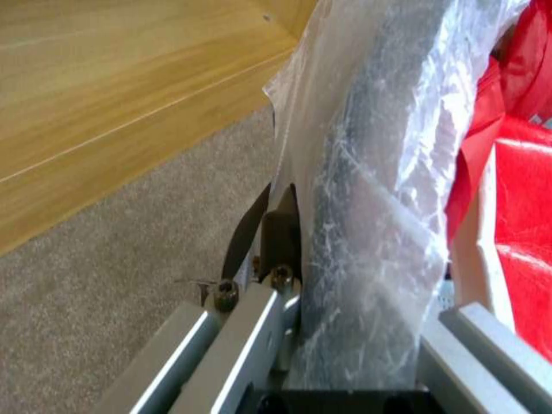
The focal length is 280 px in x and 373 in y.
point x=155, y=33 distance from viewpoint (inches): 16.5
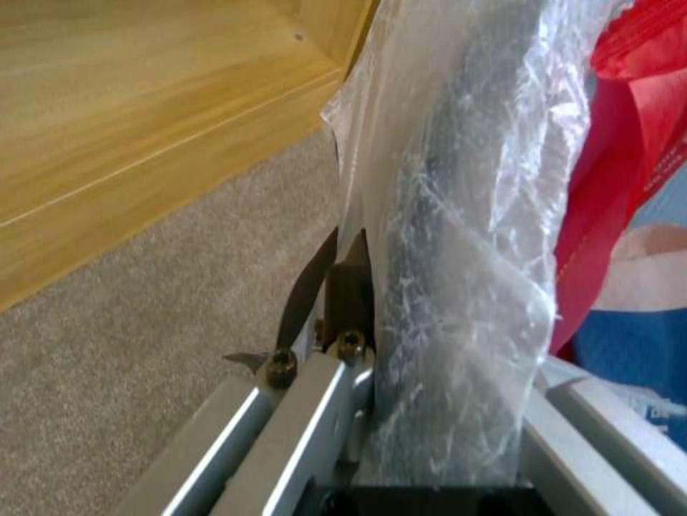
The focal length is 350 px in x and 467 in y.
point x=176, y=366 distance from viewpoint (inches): 14.9
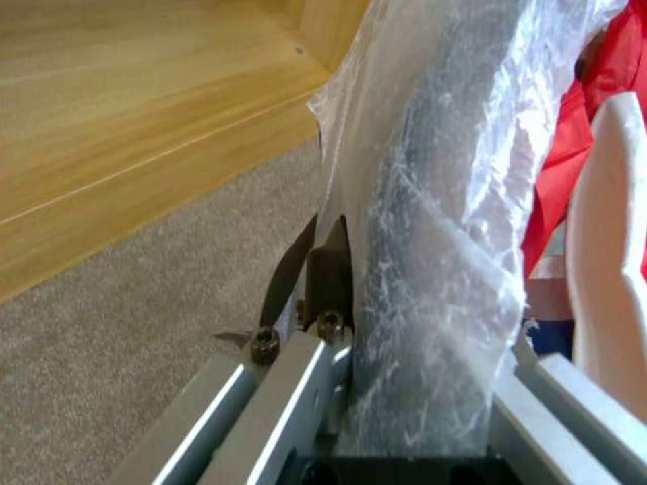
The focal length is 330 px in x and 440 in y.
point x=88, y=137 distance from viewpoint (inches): 14.2
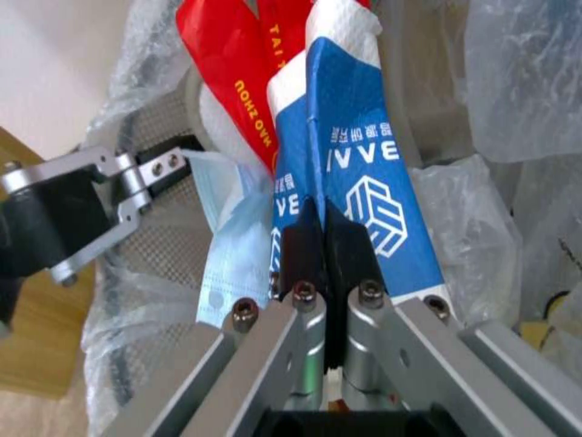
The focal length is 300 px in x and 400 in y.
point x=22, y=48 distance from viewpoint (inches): 34.1
